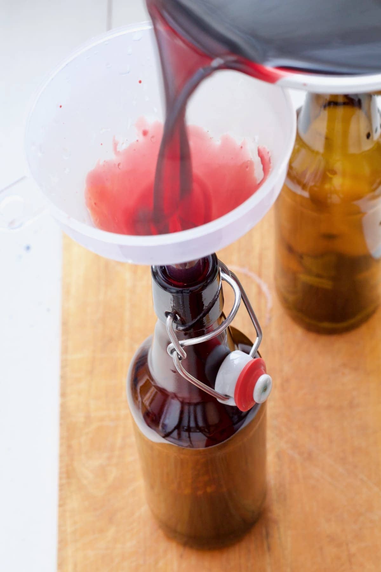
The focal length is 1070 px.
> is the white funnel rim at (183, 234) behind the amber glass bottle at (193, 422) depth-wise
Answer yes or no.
no
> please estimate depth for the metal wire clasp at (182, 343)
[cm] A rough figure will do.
45
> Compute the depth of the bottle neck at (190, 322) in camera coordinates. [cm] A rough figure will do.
44
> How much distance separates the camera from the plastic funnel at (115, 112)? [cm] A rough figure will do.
47
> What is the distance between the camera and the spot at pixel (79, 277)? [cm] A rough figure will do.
64
